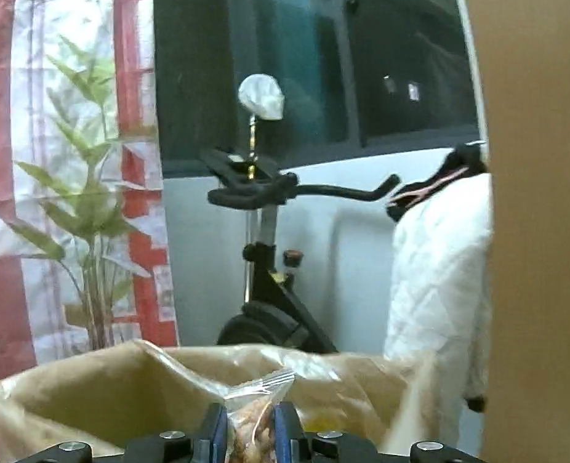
### i need the depth for the spot at pixel column 45, row 212
A) 0.29 m
B) 0.54 m
C) 1.02 m
C

### i need the depth for the spot at pixel column 565, row 253
A) 0.23 m
B) 0.46 m
B

### i need the depth for the spot at pixel column 226, row 173
A) 1.35 m
B) 2.51 m
A

### i need the depth for the spot at pixel column 447, row 81
A) 0.87 m
B) 1.40 m
C) 0.54 m
B

### i need the depth for the spot at pixel column 432, row 9
A) 1.41 m
B) 2.61 m
A

### i need the depth for the spot at pixel column 482, row 382
A) 1.59 m
B) 0.48 m
C) 0.71 m
D) 1.07 m
C

